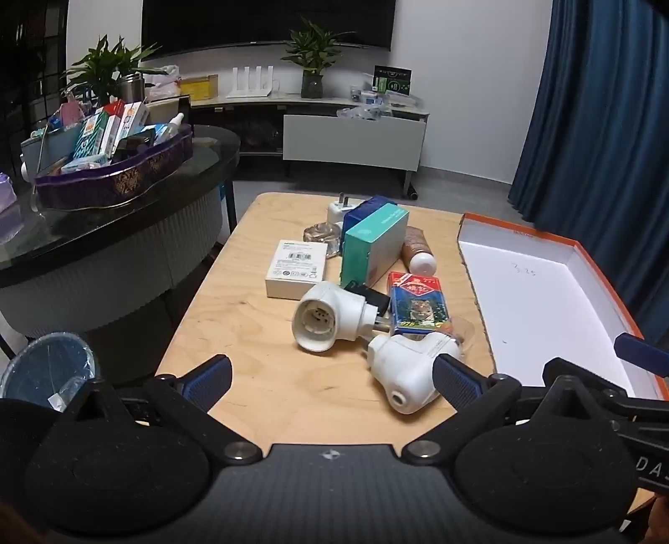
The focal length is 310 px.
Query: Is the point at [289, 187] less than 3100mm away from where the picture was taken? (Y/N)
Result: Y
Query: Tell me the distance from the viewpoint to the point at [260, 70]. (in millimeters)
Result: Its depth is about 1337mm.
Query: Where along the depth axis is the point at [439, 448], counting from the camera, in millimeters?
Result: Roughly 60mm from the viewpoint.
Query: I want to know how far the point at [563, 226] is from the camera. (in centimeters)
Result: It's 130.5cm away.
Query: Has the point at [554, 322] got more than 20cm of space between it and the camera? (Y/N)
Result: Y
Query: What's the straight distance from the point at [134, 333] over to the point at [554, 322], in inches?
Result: It's about 31.6in.
